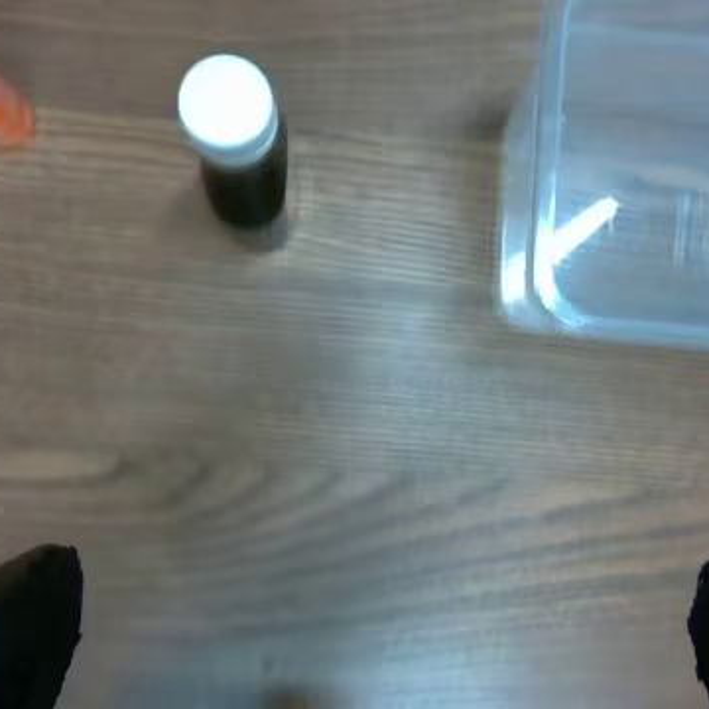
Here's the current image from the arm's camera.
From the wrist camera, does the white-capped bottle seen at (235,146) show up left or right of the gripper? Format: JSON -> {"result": "left"}
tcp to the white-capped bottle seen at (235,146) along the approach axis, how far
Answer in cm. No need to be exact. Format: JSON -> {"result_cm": 13}
